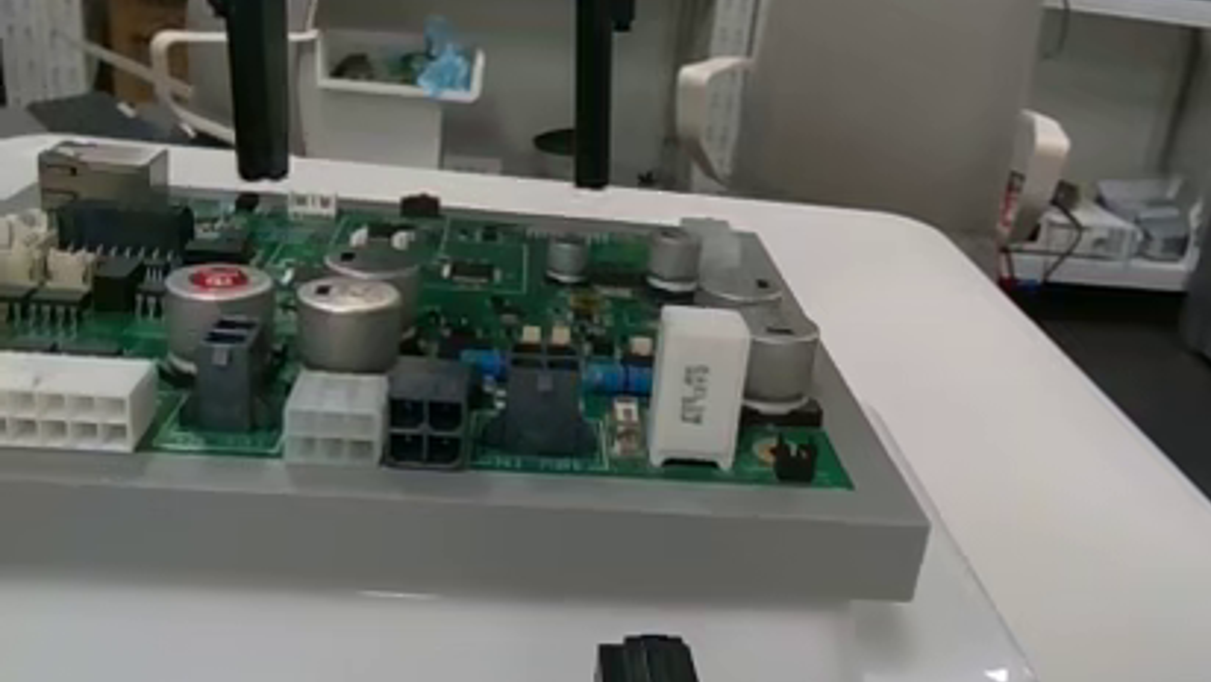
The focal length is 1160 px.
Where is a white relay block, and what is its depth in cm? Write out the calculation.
Position in the image: (698, 398)
Edges: (689, 458), (708, 310)
Size in the image = √((708 − 689)² + (458 − 310)²) = 149 px
True size ≈ 2.4 cm
Distance = focal length × true size / size in the image = 1160 × 2.4 / 149 = 18.7 cm
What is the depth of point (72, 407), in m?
0.169
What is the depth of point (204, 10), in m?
1.829
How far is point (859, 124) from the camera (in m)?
1.786
